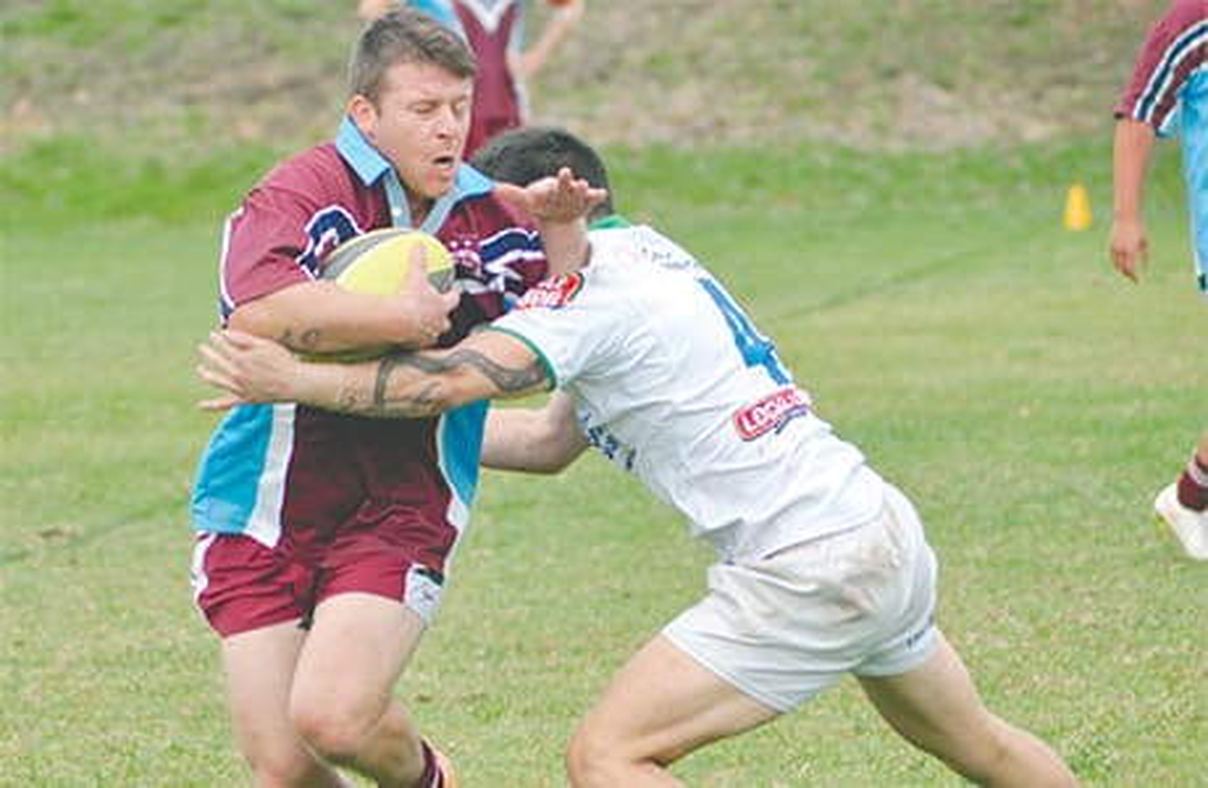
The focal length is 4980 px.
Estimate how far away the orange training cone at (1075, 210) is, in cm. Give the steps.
Endpoints: (1077, 183), (1077, 231)
Physical size ≈ 39.3 cm
Apparent size = 231 - 183 = 48 px
Distance = focal length · physical size / apparent size = 4980 · 39.3 / 48 = 4077.4 cm
